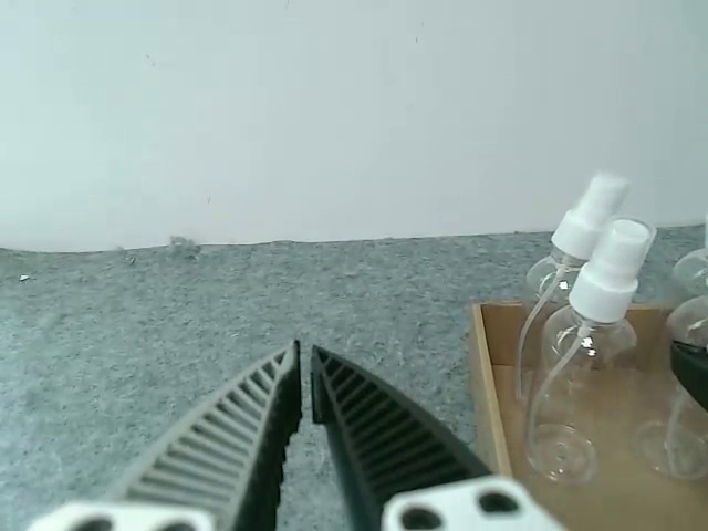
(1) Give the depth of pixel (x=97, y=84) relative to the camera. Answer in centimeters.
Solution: Somewhere near 43.0 cm.
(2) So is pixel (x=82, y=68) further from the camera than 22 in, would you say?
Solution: nope
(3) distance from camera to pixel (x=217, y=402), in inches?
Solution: The camera is 4.1 in from pixel (x=217, y=402).
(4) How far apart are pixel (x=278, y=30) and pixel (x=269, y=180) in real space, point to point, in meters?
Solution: I get 0.135 m.
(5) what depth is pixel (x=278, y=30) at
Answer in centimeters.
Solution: Around 39.9 cm.
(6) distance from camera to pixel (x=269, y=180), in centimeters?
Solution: Close to 48.1 cm.
